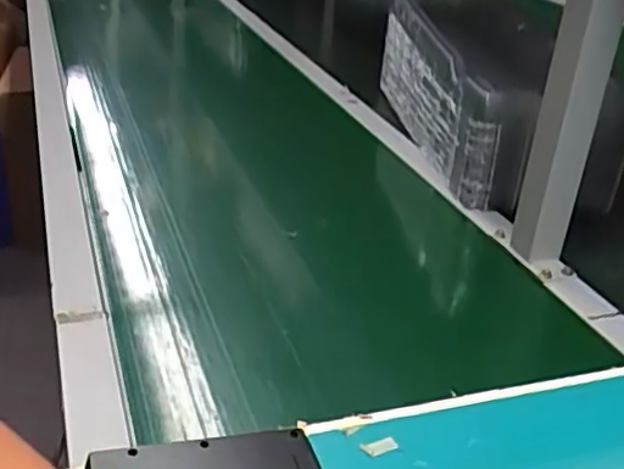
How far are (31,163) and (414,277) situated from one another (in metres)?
1.281

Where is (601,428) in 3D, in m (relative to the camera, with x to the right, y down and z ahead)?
(0.206, 0.138, 0.524)

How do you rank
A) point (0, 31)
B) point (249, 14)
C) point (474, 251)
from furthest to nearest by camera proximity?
point (0, 31) > point (249, 14) > point (474, 251)

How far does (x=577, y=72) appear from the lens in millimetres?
647

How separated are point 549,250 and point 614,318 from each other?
101mm

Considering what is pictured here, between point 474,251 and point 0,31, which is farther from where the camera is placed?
point 0,31

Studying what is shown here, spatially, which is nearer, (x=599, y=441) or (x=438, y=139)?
(x=599, y=441)

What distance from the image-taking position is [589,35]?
25.08 inches

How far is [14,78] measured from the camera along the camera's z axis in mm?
2249

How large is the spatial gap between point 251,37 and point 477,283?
3.258 ft

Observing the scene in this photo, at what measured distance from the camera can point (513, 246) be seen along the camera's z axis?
0.764 m

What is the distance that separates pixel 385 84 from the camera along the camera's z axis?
119.6cm

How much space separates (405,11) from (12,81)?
5.324 feet

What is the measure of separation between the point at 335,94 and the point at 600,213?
1.788 feet

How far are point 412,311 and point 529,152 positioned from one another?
1.052 feet

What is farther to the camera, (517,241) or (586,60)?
(517,241)

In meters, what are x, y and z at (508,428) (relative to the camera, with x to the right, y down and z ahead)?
(0.137, 0.135, 0.515)

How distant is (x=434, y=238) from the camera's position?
917mm

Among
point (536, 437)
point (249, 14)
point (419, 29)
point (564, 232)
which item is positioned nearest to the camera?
point (536, 437)

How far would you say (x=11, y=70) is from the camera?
231.2cm

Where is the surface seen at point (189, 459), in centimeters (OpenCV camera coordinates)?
(-6.9, 12.8, 41.8)

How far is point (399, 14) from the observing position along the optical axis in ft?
3.434

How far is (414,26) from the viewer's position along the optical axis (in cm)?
103.3
